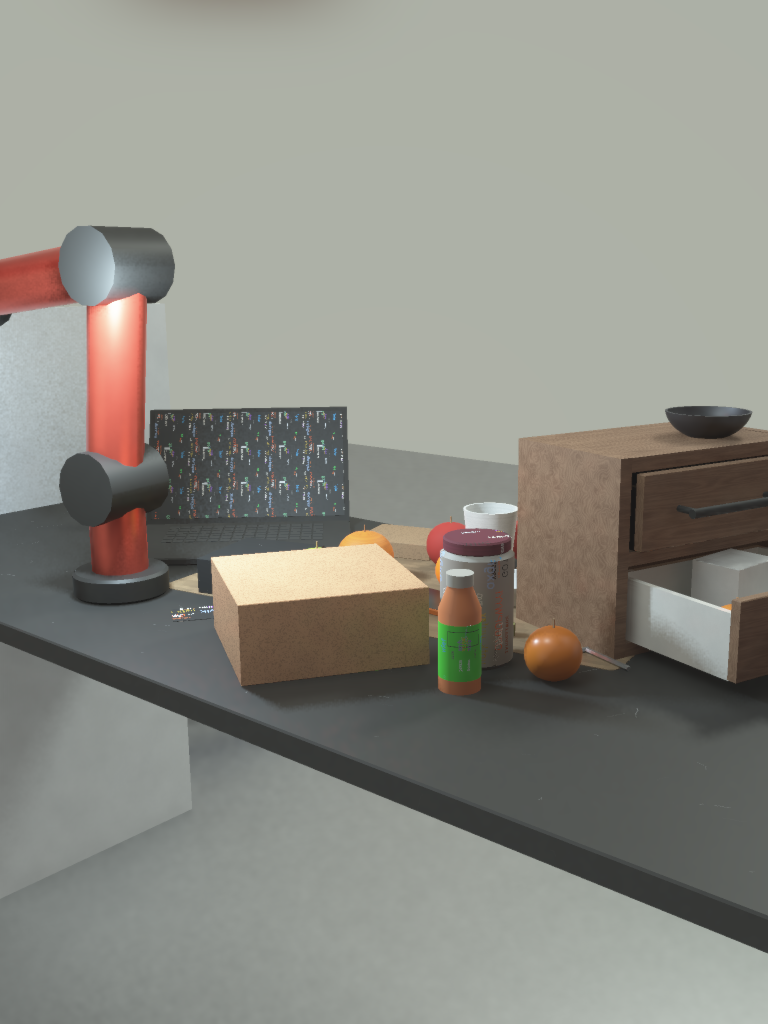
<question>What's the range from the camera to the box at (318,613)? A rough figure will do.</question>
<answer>The depth is 1.2 m.</answer>
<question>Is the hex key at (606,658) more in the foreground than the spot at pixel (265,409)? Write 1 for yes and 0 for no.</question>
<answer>1</answer>
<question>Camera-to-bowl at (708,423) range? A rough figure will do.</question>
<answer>The bowl at (708,423) sits about 1.3 m away.</answer>
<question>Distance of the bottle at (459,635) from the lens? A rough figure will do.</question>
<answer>Estimated at 1.1 m.</answer>
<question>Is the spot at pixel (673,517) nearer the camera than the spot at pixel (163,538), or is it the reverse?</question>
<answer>The spot at pixel (673,517) is nearer.</answer>
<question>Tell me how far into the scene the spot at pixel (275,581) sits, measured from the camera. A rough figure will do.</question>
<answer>Somewhere near 1.3 m.</answer>
